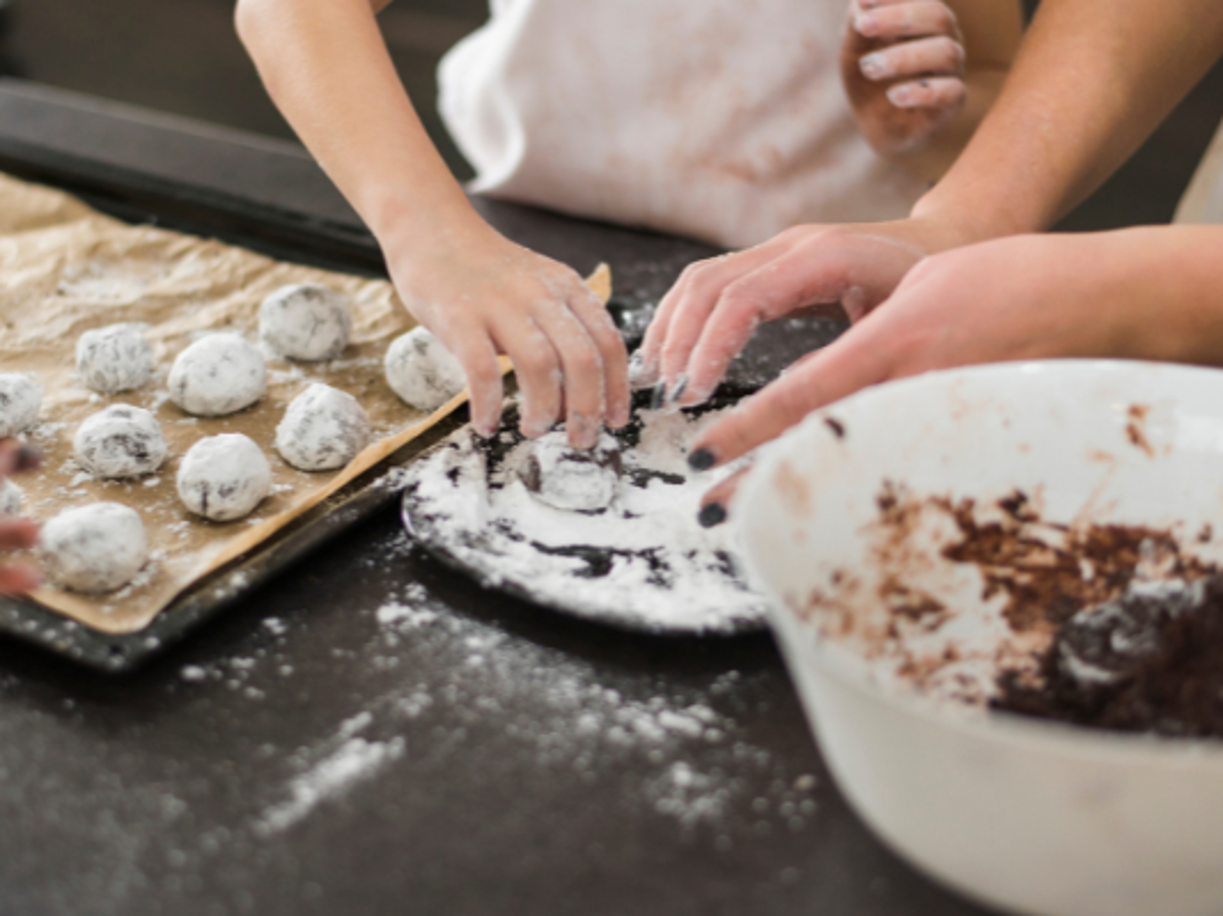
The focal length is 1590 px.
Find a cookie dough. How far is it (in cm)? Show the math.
Position in the image: (95, 547)
Edge pixels: (40, 556), (147, 540)
Size in pixels = sqrt((147 - 40)**2 + (556 - 540)**2) = 108 px
Real size ~ 3.7 cm
Depth = focal length * real size / size in pixels = 1590 * 3.7 / 108 = 54.5 cm
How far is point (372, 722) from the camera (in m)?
0.485
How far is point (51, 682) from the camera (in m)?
0.503
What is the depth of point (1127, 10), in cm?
68.9
